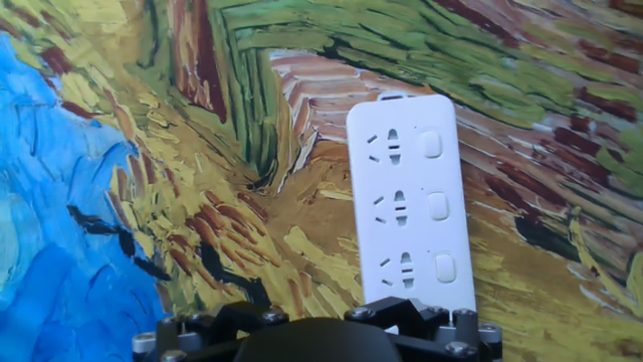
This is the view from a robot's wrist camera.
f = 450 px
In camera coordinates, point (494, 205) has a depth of 331mm.
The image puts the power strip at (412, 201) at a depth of 303mm.
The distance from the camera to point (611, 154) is 330mm.
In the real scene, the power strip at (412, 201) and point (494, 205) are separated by 71mm, point to point.
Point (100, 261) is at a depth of 335mm.
